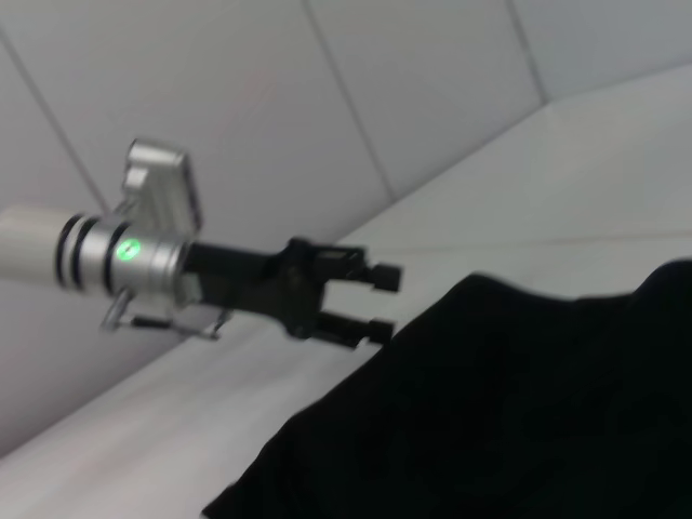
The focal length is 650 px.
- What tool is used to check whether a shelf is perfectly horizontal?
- A spirit level
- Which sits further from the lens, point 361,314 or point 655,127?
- Farther: point 655,127
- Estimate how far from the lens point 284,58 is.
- Close to 93.9 centimeters.
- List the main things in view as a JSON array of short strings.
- ["robot arm", "two-fingered gripper", "black cloth-like item", "white surface", "panelled wall"]
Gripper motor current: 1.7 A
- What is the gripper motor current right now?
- 1.7 A
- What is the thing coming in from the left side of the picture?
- A robot arm with a gripper
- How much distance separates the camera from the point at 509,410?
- I'd say 37.0 centimeters.
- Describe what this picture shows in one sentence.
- A silver and black robot arm with a two-fingered gripper reaches in from the left above a white surface, next to something dark and black, with a pale panelled wall behind.
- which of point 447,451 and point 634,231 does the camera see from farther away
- Point 634,231 is further.
